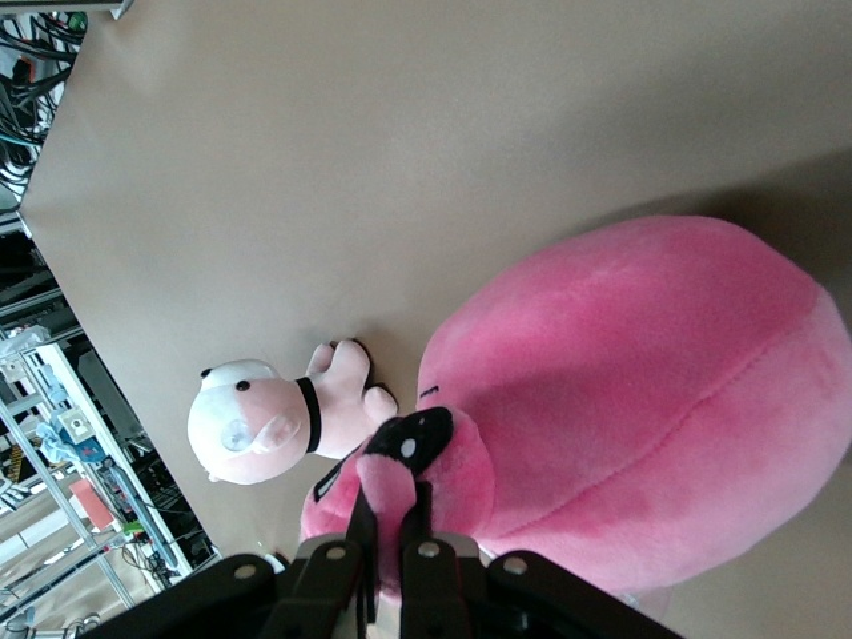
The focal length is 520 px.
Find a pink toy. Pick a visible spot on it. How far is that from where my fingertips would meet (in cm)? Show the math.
Where the fingertips would meet: pixel (395, 509), depth: about 16.4 cm
Pink toy: pixel (643, 386), depth: about 16.7 cm
Ahead = object depth - fingertip depth = 16.7 - 16.4 = 0.3 cm
Right of the fingertips: about 8.0 cm
Down from the fingertips: about -3.9 cm
Total distance = sqrt(ahead^2 + right^2 + down^2) = sqrt(0.3^2 + 8.0^2 + (-3.9)^2) = 8.9 cm
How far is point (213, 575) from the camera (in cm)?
10.8
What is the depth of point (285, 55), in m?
0.404
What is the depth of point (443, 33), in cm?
30.5
